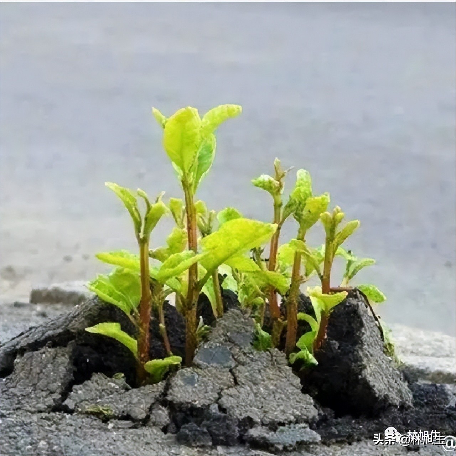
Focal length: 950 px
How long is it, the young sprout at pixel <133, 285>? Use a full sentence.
At full length, the young sprout at pixel <133, 285> measures close to 116 mm.

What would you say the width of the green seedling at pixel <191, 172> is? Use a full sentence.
The true width of the green seedling at pixel <191, 172> is 59 mm.

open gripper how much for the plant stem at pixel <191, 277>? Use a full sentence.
The physical width of the plant stem at pixel <191, 277> comes out to 5 mm.

